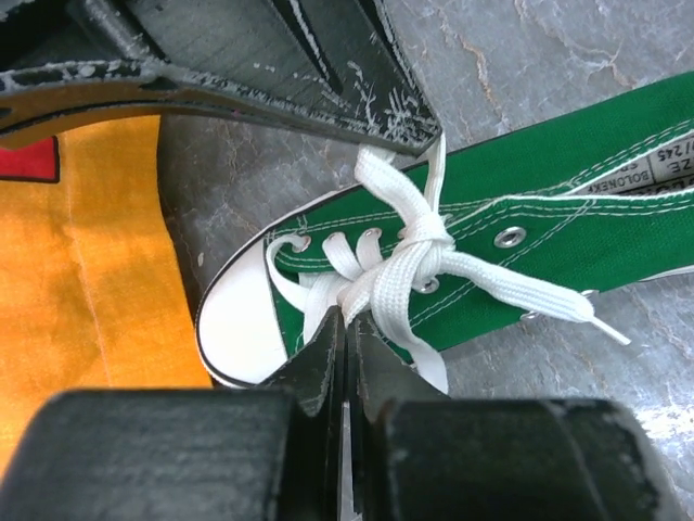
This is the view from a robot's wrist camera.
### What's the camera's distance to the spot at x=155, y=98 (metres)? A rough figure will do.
0.10 m

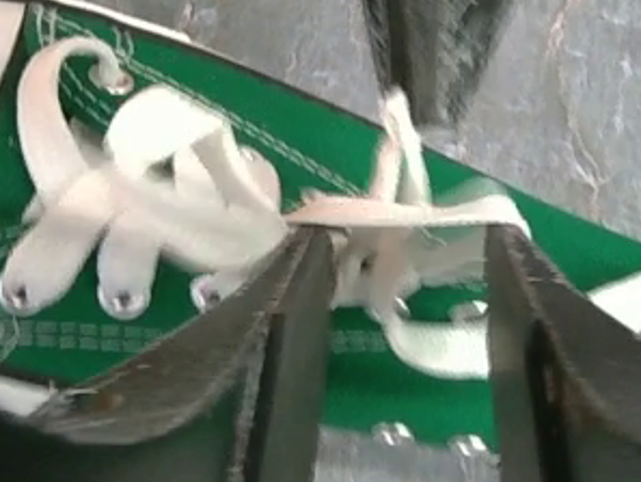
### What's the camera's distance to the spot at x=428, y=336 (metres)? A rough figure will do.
0.16 m

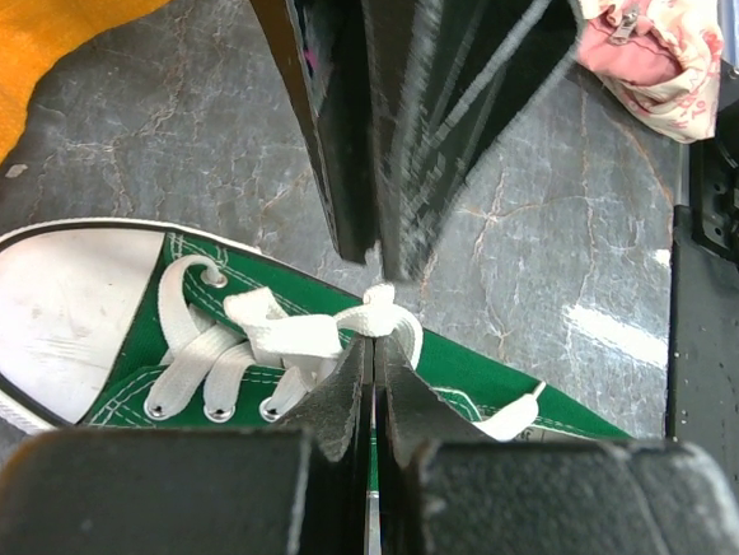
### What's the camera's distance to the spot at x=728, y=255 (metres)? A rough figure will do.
0.34 m

